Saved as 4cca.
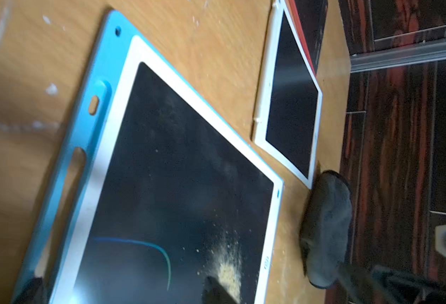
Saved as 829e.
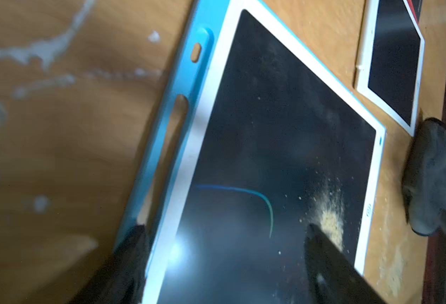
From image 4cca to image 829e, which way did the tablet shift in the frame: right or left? right
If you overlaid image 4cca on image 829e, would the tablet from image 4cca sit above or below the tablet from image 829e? below
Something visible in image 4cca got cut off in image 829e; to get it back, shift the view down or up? up
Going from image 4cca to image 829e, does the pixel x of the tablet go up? yes
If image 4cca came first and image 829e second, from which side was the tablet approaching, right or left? left
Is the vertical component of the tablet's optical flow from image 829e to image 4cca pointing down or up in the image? down
